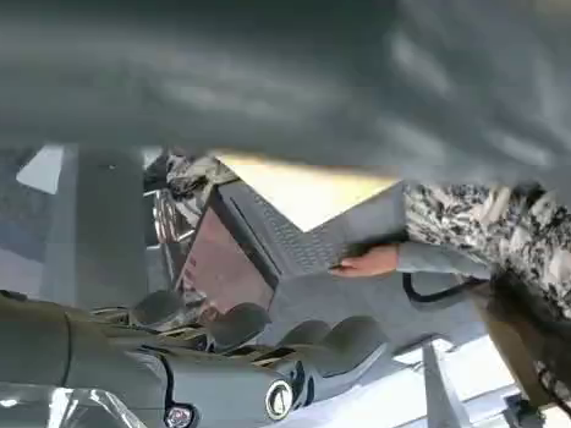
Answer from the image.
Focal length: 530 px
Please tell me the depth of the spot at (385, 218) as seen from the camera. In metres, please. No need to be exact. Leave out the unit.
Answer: 0.90
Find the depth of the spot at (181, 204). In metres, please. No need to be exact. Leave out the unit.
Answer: 0.77
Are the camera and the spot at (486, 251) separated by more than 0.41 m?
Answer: Yes.
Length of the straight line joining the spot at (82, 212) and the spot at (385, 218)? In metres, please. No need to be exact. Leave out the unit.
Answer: 0.63
